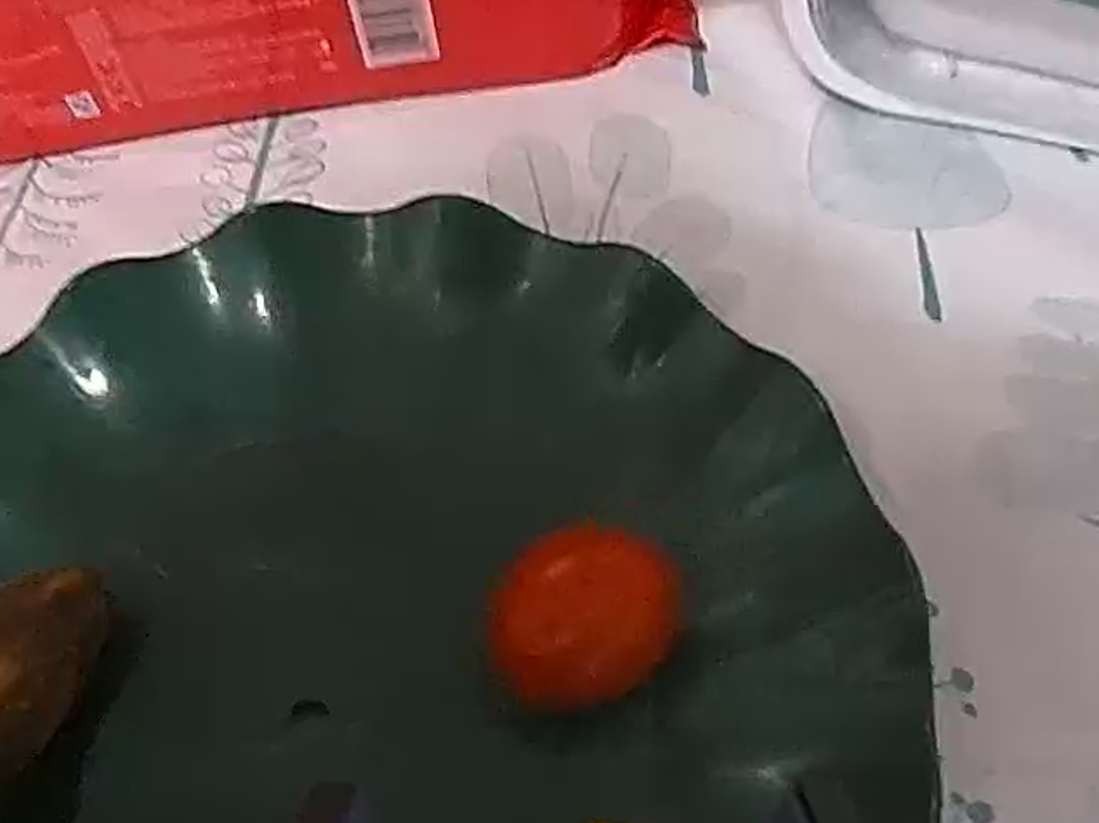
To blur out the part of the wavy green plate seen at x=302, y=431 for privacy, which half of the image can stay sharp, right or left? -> right
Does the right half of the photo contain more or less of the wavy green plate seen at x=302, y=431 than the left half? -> less
